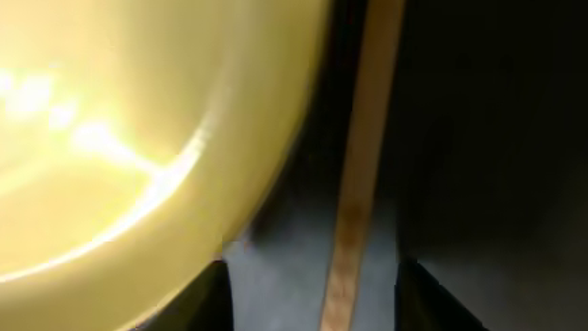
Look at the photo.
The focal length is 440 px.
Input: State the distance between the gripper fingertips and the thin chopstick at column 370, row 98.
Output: 45 mm
